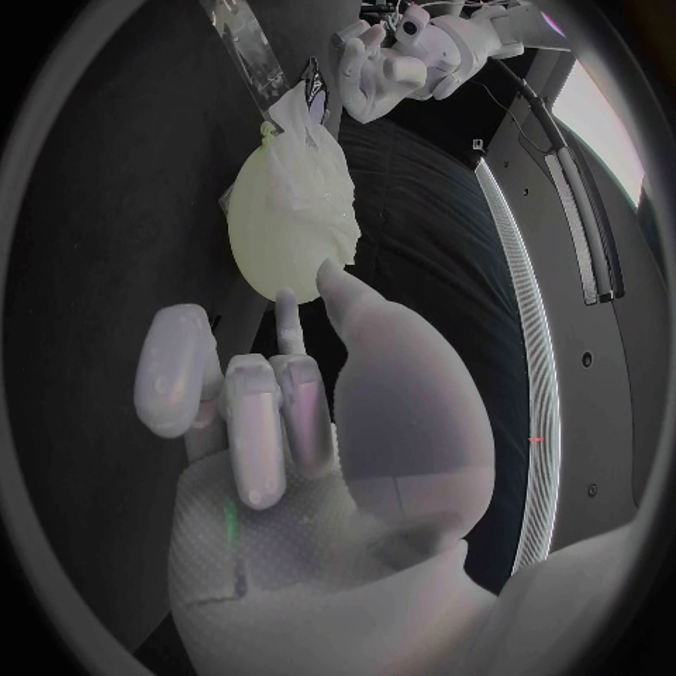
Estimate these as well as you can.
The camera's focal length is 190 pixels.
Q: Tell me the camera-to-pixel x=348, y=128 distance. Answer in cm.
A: 132.2 centimeters
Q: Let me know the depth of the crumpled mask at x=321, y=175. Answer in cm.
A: 16.4 centimeters
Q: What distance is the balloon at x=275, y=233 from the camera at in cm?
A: 16.7 centimeters
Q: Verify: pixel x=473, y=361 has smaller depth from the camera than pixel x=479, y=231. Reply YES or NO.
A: YES
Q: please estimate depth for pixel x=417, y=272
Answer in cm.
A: 94.6 centimeters
